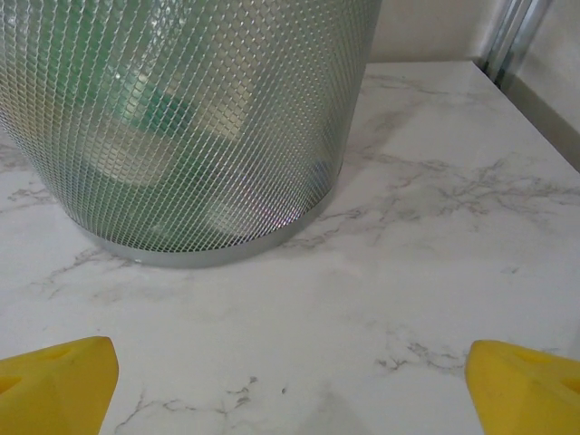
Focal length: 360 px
Which is further into the scene, the spot at (391, 40) or the spot at (291, 127)?
The spot at (391, 40)

How far is the spot at (391, 40) away from the spot at (89, 236)?
37.1cm

what depth is the spot at (211, 41) at
11.9cm

